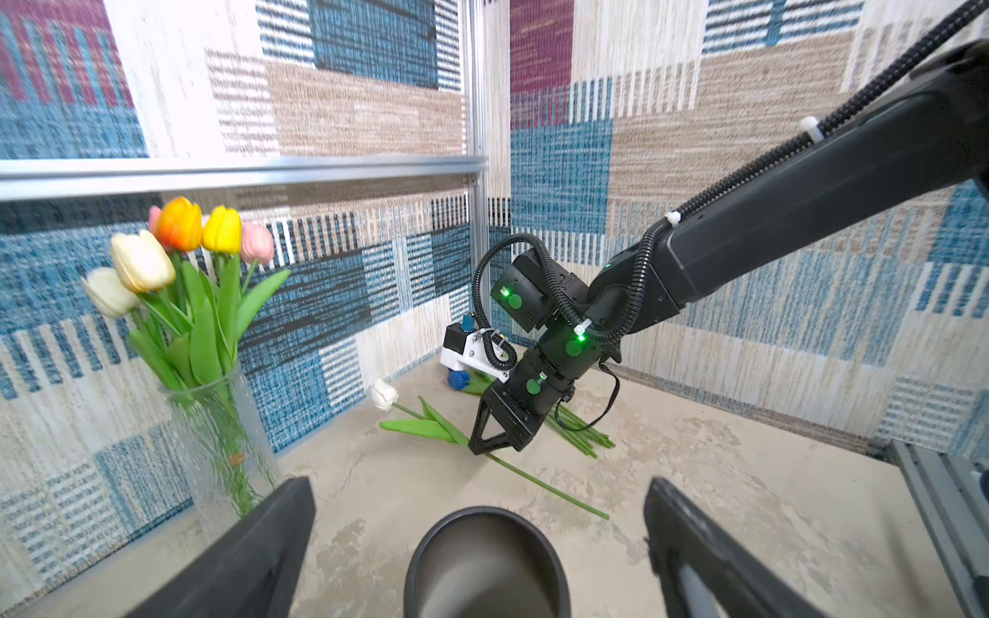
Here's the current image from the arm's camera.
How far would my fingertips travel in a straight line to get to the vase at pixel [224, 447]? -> 367 millimeters
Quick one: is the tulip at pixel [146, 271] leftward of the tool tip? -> Yes
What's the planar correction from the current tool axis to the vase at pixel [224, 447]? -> Left 248 millimeters and down 193 millimeters
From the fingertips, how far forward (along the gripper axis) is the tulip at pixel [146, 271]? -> 194 millimeters
